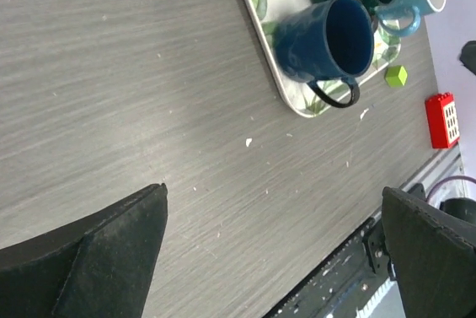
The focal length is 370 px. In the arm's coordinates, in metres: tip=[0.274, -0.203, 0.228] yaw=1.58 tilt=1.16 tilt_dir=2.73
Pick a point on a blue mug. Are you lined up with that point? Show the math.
Blue mug: at (419, 1)
Spot straight below the gripper: (107, 190)
Error right in the picture ≈ 0.351 m
Error up in the picture ≈ 0.251 m
Picture right, in the arm's axes = (cos(yaw), sin(yaw)) = (cos(1.58), sin(1.58)) = (-0.009, 1.000)
Picture up, in the arm's axes = (-sin(yaw), cos(yaw)) = (-1.000, -0.009)
Move = error right × picture right + error up × picture up = 0.351 × (-0.009, 1.000) + 0.251 × (-1.000, -0.009) = (-0.254, 0.349) m
New position = tip + move = (0.274, -0.203) + (-0.254, 0.349) = (0.020, 0.146) m
Length of the move = √((-0.254)² + 0.349²) = 0.432 m
Lined up (within 0.02 m)? 0.432 ≥ 0.02, so no
